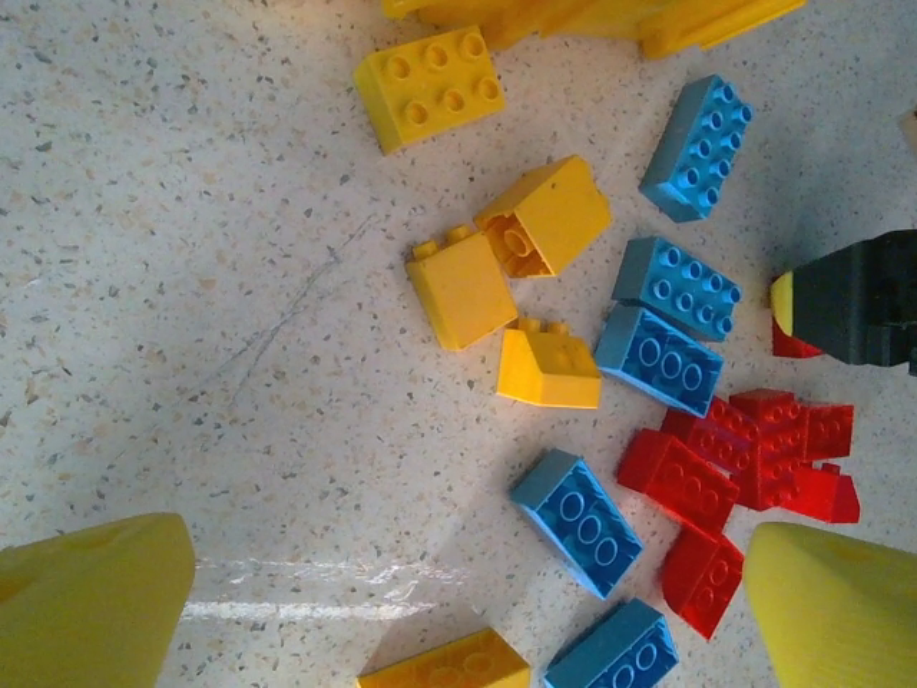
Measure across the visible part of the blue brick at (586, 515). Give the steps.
True span ≈ 3.2 cm
Endpoints: (555, 542), (609, 498)
Span in pixels = √((609 - 555)² + (542 - 498)²) = 70 px
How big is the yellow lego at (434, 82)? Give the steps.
True span ≈ 5.0 cm
Endpoints: (367, 108), (490, 61)
Span in pixels = √((490 - 367)² + (108 - 61)²) = 132 px
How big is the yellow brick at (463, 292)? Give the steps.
True span ≈ 3.8 cm
Endpoints: (443, 248), (484, 336)
Span in pixels = √((484 - 443)² + (336 - 248)²) = 97 px
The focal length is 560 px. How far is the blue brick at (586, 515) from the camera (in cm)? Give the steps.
Distance = focal length · true span / span in pixels = 560 · 3.2 / 70 = 25.6 cm
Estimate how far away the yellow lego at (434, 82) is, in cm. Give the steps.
Distance = focal length · true span / span in pixels = 560 · 5.0 / 132 = 21.2 cm
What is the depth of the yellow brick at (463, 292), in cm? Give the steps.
Distance = focal length · true span / span in pixels = 560 · 3.8 / 97 = 21.9 cm
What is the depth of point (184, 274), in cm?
18.5
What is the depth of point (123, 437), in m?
0.180
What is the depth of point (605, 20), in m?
0.228
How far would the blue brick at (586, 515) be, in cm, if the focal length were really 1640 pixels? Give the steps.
Distance = focal length · true span / span in pixels = 1640 · 3.2 / 70 = 75.0 cm
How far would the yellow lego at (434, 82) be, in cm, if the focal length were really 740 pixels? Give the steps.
Distance = focal length · true span / span in pixels = 740 · 5.0 / 132 = 28.0 cm
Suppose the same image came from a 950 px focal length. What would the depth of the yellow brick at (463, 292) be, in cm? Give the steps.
Distance = focal length · true span / span in pixels = 950 · 3.8 / 97 = 37.2 cm
